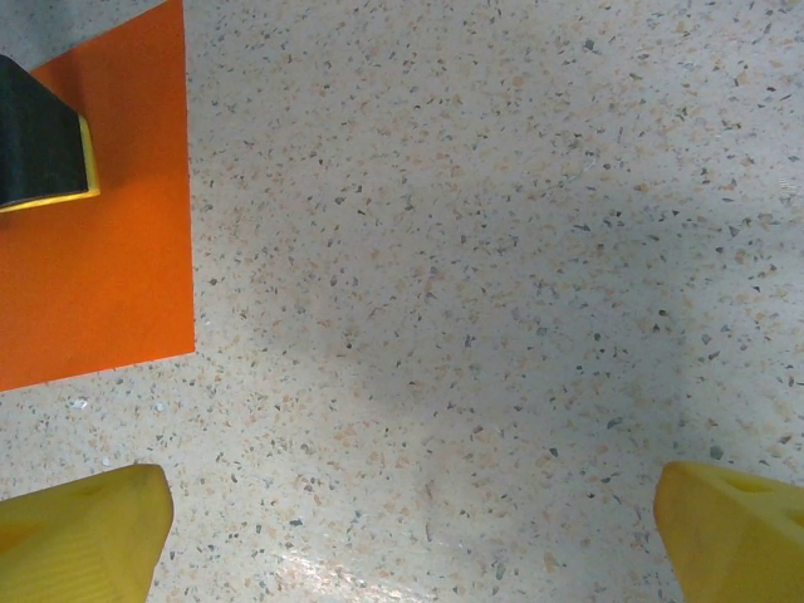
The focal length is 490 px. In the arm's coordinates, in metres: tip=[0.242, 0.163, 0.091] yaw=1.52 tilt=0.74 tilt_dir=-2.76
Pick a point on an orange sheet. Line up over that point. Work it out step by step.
Orange sheet: pixel (96, 270)
Spot straight below the gripper: (496, 450)
Offset right in the picture: about -0.203 m
Offset up in the picture: about 0.085 m
Picture right, in the arm's axes = (cos(yaw), sin(yaw)) = (cos(1.52), sin(1.52)) = (0.051, 0.999)
Picture up, in the arm's axes = (-sin(yaw), cos(yaw)) = (-0.999, 0.051)
Move = offset right * picture right + offset up * picture up = -0.203 * (0.051, 0.999) + 0.085 * (-0.999, 0.051) = (-0.095, -0.198) m
Target = tip + move = (0.242, 0.163) + (-0.095, -0.198) = (0.147, -0.035) m
Distance to move = sqrt((-0.095)^2 + (-0.198)^2) = 0.220 m
Lined up before the move (within 0.02 m)? 0.220 >= 0.02, so no
